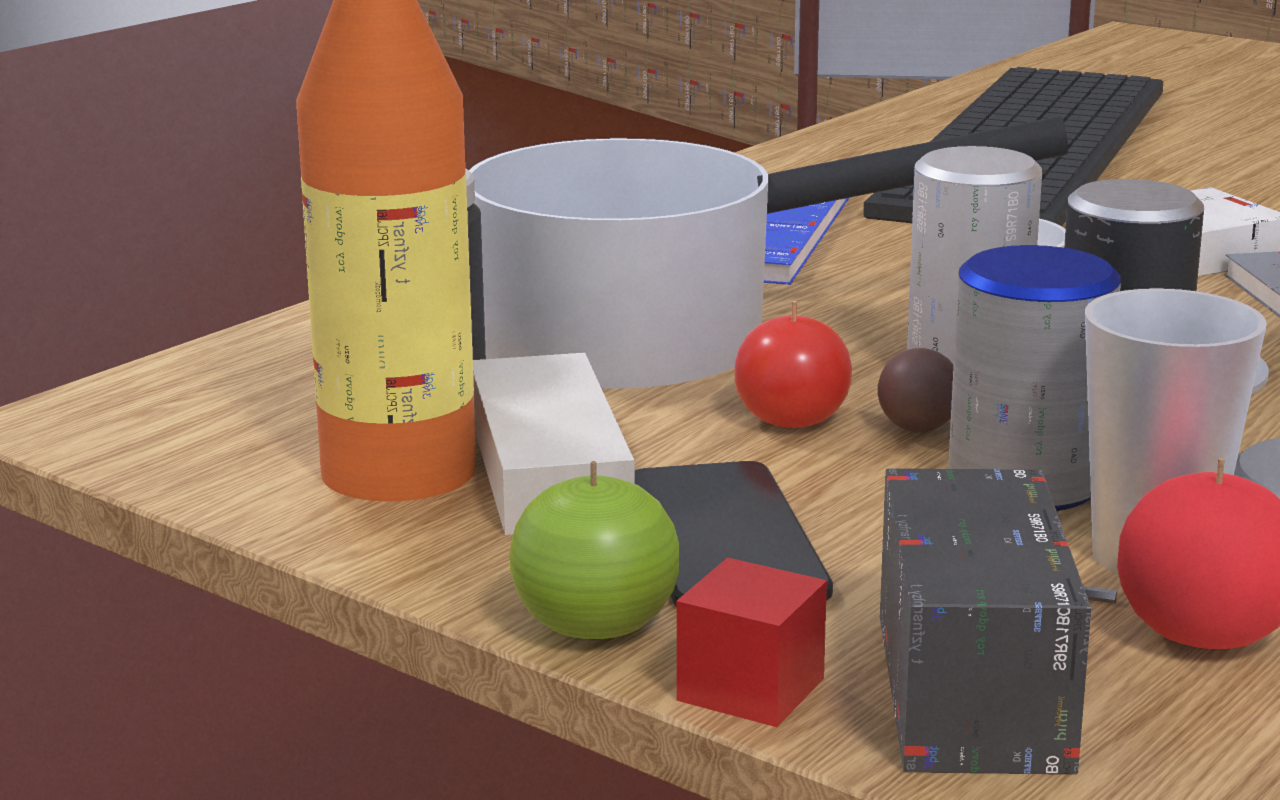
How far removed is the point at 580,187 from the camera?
127.0cm

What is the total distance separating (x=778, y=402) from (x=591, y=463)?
0.23 meters

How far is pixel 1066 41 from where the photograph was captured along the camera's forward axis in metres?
1.97

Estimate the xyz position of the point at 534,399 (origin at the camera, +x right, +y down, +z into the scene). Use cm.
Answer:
(-5.2, 0.0, 104.1)

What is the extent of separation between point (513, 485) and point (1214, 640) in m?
0.32

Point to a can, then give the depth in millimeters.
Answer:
(1026,364), 963 millimeters

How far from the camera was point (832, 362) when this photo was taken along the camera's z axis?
3.497ft

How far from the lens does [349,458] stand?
1006 mm

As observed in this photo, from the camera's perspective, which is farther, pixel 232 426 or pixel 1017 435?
pixel 232 426

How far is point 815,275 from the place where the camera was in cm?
132.6

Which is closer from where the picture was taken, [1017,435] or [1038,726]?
[1038,726]

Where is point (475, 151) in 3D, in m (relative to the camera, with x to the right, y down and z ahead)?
(-0.373, -0.564, 4.823)

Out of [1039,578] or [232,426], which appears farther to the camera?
[232,426]

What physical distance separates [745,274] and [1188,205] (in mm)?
247

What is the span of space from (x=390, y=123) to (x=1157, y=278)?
378 millimetres

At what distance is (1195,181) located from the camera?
1.52m

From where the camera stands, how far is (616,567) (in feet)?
2.77

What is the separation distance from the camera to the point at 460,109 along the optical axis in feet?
3.19
